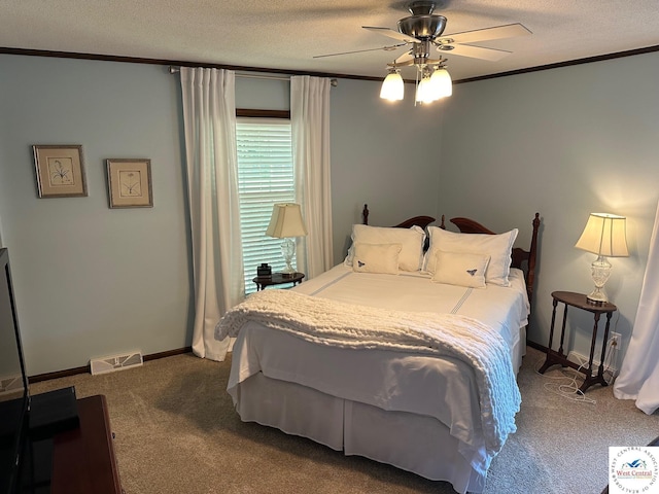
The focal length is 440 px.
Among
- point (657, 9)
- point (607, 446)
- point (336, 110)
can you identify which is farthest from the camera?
point (336, 110)

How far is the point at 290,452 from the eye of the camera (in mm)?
2592

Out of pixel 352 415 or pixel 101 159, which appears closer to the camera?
pixel 352 415

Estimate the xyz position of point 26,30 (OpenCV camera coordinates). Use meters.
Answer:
(-1.70, -1.22, 2.49)

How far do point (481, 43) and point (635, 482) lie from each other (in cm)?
254

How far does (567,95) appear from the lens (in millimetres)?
3479

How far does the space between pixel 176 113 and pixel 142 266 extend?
125 cm

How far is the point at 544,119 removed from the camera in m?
3.67

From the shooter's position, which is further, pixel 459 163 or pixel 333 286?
pixel 459 163

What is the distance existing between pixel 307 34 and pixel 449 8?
0.84 metres

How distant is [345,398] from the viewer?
245cm

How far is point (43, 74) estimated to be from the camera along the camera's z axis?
10.0ft

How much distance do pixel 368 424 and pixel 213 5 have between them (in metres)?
2.27

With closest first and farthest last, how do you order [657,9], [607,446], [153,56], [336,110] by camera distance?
[657,9], [607,446], [153,56], [336,110]

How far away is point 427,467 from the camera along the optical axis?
7.61ft

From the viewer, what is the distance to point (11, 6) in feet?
6.80

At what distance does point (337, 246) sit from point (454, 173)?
143 centimetres

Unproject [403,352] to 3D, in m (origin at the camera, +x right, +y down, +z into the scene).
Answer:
(0.38, 0.54, 2.28)

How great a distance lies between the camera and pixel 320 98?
3.92m

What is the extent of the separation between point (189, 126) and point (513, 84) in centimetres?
277

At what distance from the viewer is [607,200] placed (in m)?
3.31

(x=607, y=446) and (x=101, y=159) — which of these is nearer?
(x=607, y=446)

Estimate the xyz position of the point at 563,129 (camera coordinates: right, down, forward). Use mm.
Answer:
(1873, -943, 3547)
